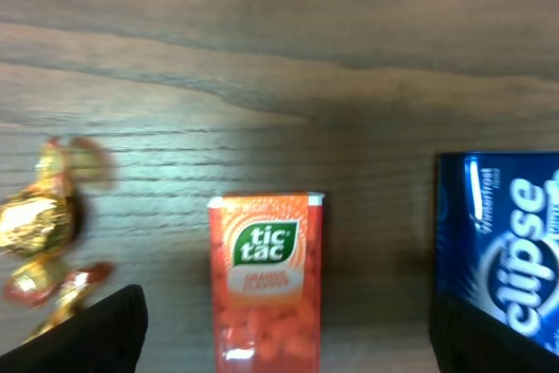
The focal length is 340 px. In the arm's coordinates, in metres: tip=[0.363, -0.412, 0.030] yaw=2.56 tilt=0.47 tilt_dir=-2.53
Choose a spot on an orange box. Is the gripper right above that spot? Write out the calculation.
Orange box: pixel (265, 225)
Where the gripper would land: (278, 297)
Gap right in the picture ≈ -0.005 m
Gap up in the picture ≈ 0.023 m
Picture right, in the arm's axes = (cos(yaw), sin(yaw)) = (cos(2.56), sin(2.56)) = (-0.836, 0.549)
Picture up, in the arm's axes = (-sin(yaw), cos(yaw)) = (-0.549, -0.836)
Move = gap right × picture right + gap up × picture up = -0.005 × (-0.836, 0.549) + 0.023 × (-0.549, -0.836) = (-0.008, -0.022) m
Goal = tip + move = (0.363, -0.412) + (-0.008, -0.022) = (0.355, -0.434) m
Distance to move = √((-0.008)² + (-0.022)²) = 0.023 m
Lined up (within 0.02 m)? 0.023 ≥ 0.02, so no
